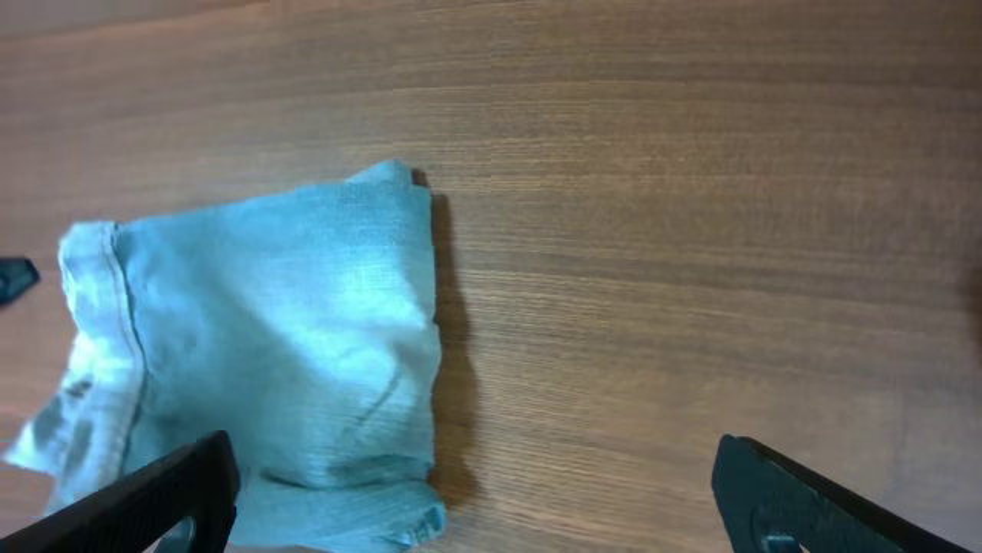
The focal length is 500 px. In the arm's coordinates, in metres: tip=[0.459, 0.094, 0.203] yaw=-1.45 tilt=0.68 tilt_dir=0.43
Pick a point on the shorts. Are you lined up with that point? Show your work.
Shorts: at (278, 338)
Going straight down, the gripper lands at: (573, 405)
Offset right in the image ≈ -0.186 m
Offset up in the image ≈ 0.041 m
Image right, in the arm's axes = (cos(yaw), sin(yaw)) = (cos(-1.45), sin(-1.45)) = (0.121, -0.993)
Image up, in the arm's axes = (-sin(yaw), cos(yaw)) = (0.993, 0.121)
Move = offset right × image right + offset up × image up = -0.186 × (0.121, -0.993) + 0.041 × (0.993, 0.121) = (0.018, 0.190) m
Target = tip + move = (0.459, 0.094) + (0.018, 0.190) = (0.477, 0.284) m
Distance to move = √(0.018² + 0.190²) = 0.191 m
Lined up (within 0.02 m)? 0.191 ≥ 0.02, so no
